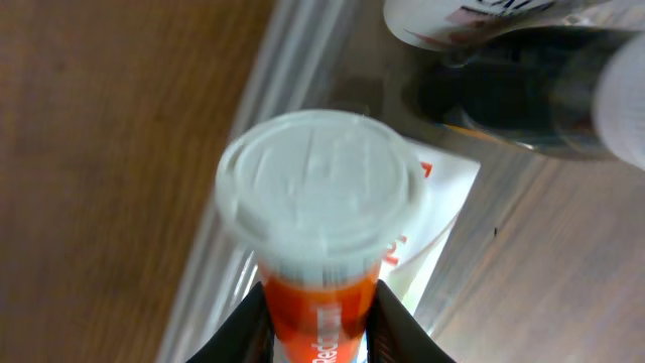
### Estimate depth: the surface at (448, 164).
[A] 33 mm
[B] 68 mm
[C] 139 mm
[C]

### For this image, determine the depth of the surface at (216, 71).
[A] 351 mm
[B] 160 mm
[B]

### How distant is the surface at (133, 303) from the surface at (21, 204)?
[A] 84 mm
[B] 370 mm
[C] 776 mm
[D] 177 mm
[A]

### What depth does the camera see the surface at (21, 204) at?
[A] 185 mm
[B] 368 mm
[A]

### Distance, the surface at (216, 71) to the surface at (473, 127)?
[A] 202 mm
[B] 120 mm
[B]

